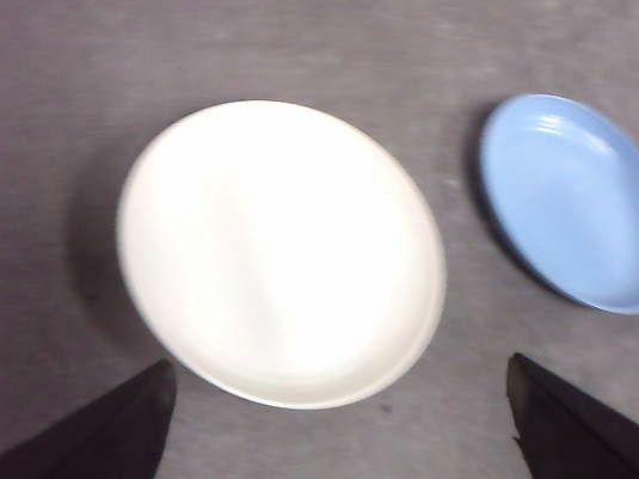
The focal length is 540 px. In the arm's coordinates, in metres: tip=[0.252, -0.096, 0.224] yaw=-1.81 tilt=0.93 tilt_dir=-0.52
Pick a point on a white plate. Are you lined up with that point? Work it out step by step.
White plate: at (281, 253)
Going straight down, the gripper lands at: (216, 477)
Gap right in the picture ≈ 0.026 m
Gap up in the picture ≈ 0.135 m
Picture right, in the arm's axes = (cos(yaw), sin(yaw)) = (cos(-1.81), sin(-1.81)) = (-0.237, -0.972)
Picture up, in the arm's axes = (-sin(yaw), cos(yaw)) = (0.972, -0.237)
Move = gap right × picture right + gap up × picture up = 0.026 × (-0.237, -0.972) + 0.135 × (0.972, -0.237) = (0.125, -0.057) m
Target = tip + move = (0.252, -0.096) + (0.125, -0.057) = (0.377, -0.153) m
Distance to move = √(0.125² + (-0.057)²) = 0.137 m
Lined up (within 0.02 m)? 0.137 ≥ 0.02, so no
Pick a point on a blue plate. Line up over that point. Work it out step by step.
Blue plate: at (582, 202)
Going straight down, the gripper lands at: (216, 477)
Gap right in the picture ≈ 0.293 m
Gap up in the picture ≈ 0.232 m
Picture right, in the arm's axes = (cos(yaw), sin(yaw)) = (cos(-1.81), sin(-1.81)) = (-0.237, -0.972)
Picture up, in the arm's axes = (-sin(yaw), cos(yaw)) = (0.972, -0.237)
Move = gap right × picture right + gap up × picture up = 0.293 × (-0.237, -0.972) + 0.232 × (0.972, -0.237) = (0.156, -0.340) m
Target = tip + move = (0.252, -0.096) + (0.156, -0.340) = (0.408, -0.436) m
Distance to move = √(0.156² + (-0.340)²) = 0.374 m
Already lined up (within 0.02 m)? 0.374 ≥ 0.02, so no
